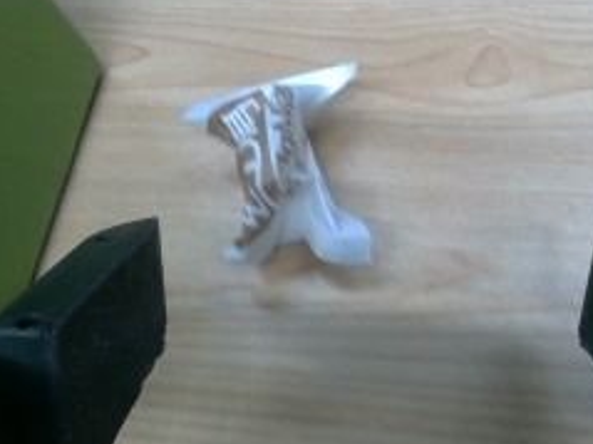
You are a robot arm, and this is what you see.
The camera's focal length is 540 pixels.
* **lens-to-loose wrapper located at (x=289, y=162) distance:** 0.12 metres
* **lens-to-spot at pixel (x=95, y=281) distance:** 0.07 metres
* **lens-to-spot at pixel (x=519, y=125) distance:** 0.14 metres
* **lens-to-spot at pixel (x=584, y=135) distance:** 0.14 metres
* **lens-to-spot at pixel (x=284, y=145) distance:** 0.12 metres
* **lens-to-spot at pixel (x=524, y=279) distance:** 0.13 metres
